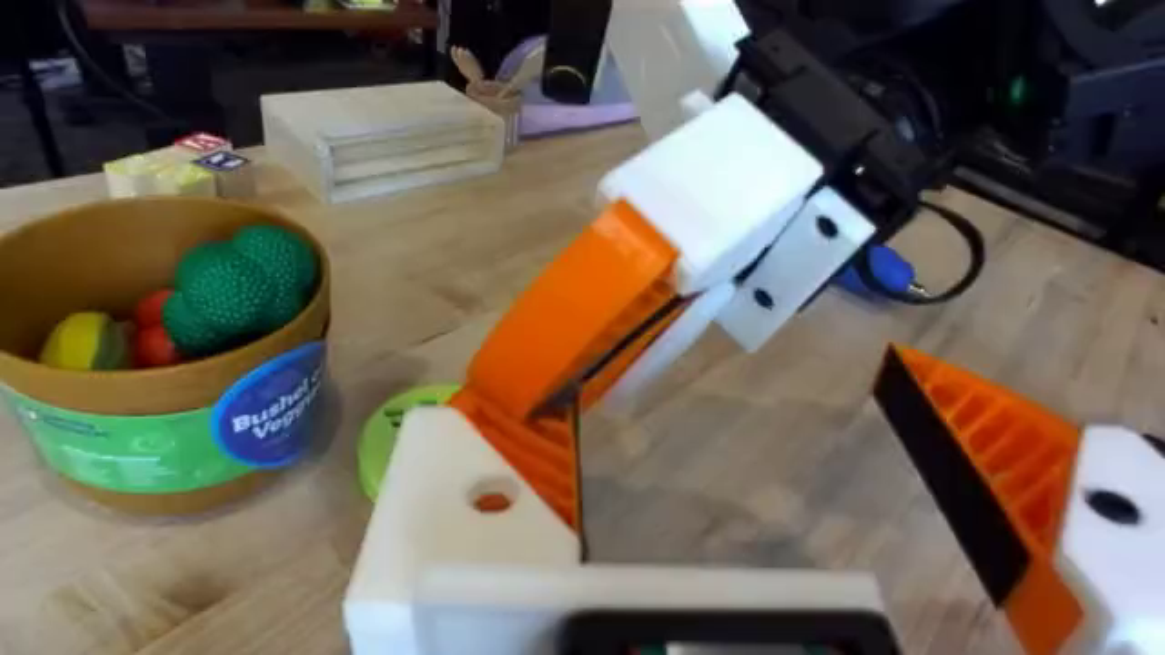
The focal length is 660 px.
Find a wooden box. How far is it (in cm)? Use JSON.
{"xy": [381, 135], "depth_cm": 57.2}
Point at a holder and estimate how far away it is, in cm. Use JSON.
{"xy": [155, 428], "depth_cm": 25.6}
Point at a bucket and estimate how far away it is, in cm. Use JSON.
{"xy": [164, 393], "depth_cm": 24.7}
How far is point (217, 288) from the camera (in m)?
0.28
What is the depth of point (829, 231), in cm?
19.0
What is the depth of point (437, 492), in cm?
10.7
